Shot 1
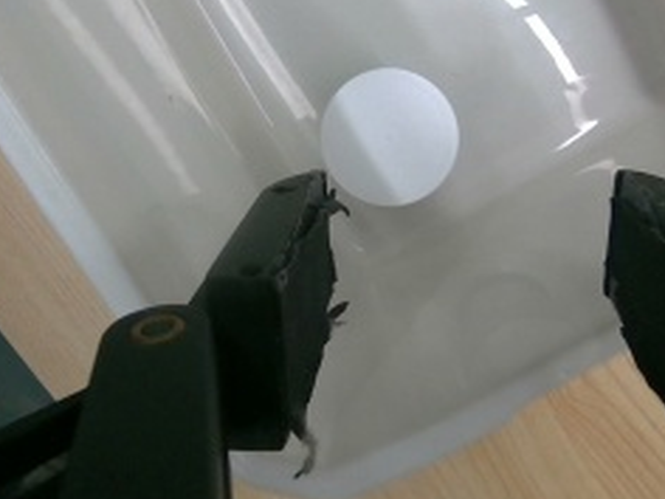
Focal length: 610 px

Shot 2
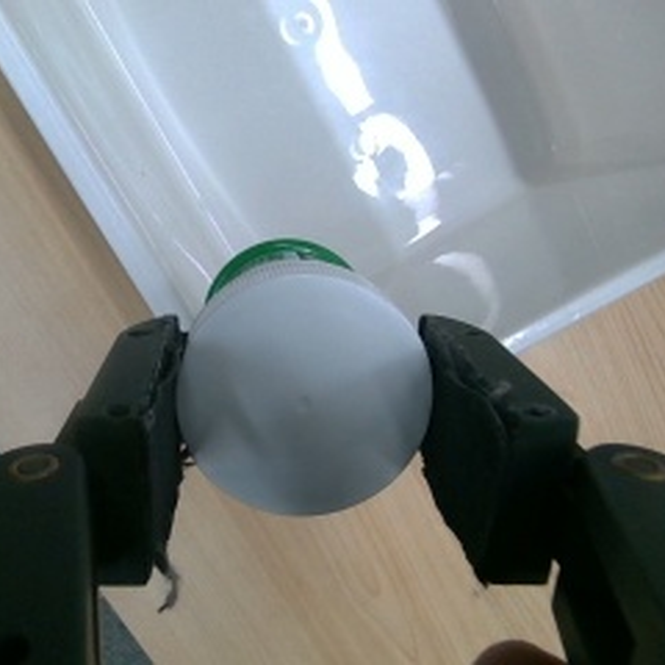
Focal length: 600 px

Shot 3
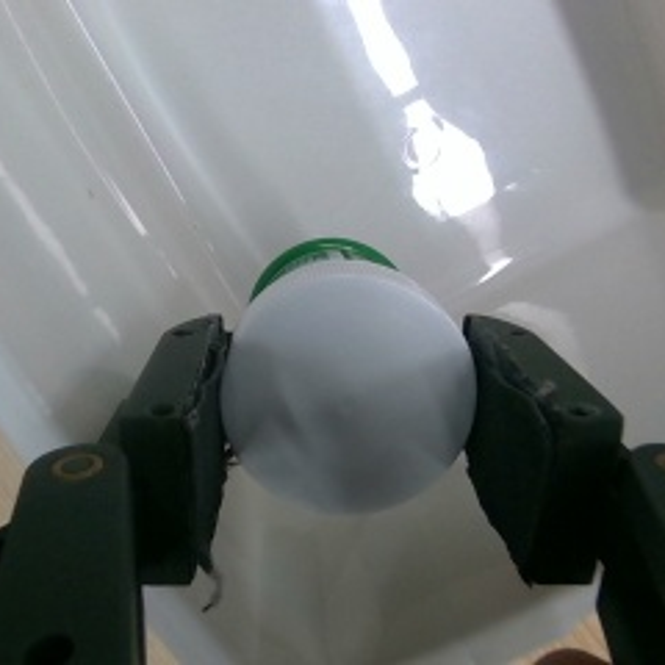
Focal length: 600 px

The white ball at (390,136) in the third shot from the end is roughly 1.6 inches across.
